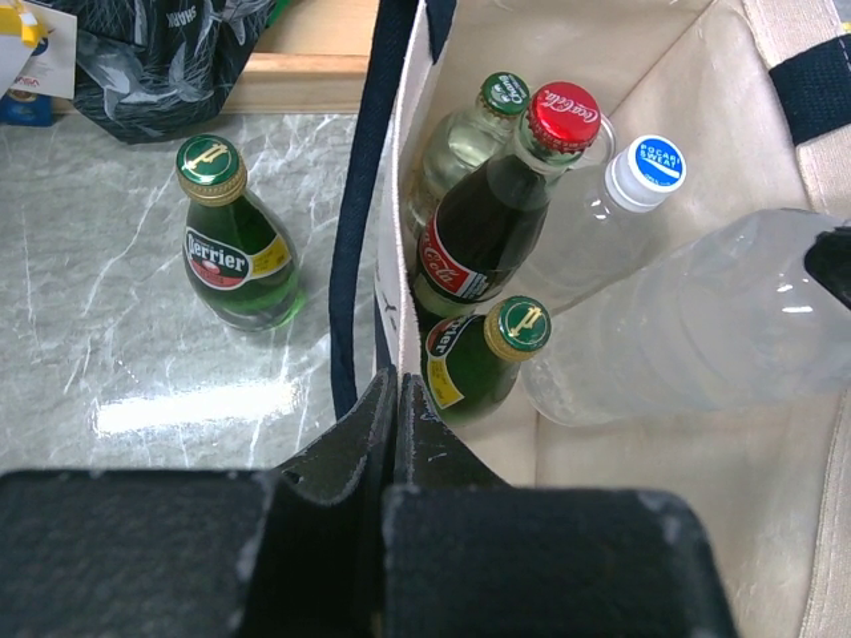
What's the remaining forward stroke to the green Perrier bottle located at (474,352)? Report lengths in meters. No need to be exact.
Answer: 0.07 meters
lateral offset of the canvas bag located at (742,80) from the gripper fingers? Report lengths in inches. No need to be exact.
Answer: right by 6 inches
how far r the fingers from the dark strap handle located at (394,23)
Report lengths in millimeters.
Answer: 126 millimeters
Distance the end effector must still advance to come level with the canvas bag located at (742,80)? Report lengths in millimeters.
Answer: 161 millimeters
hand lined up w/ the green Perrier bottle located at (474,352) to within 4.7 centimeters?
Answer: nope
